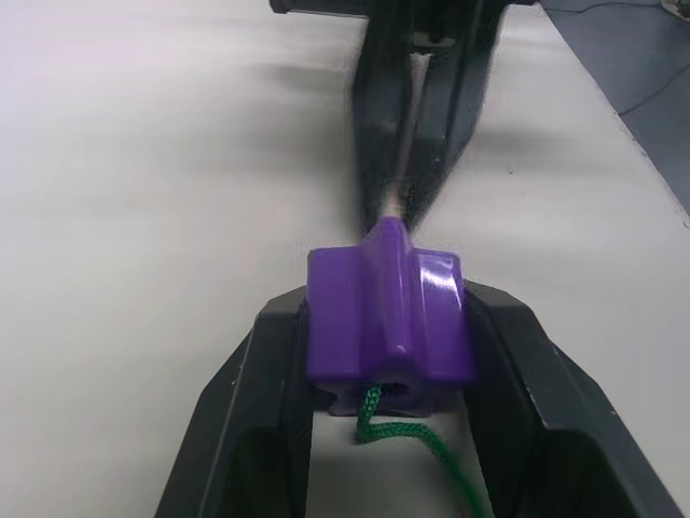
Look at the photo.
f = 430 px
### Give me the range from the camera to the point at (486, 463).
around 7.3 cm

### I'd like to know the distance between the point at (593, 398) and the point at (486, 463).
around 2.2 cm

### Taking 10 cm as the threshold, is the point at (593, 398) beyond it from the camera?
nope

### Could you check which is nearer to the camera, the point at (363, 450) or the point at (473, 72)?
the point at (363, 450)

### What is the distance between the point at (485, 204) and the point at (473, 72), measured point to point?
around 3.7 cm

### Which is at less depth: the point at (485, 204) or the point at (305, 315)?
the point at (305, 315)

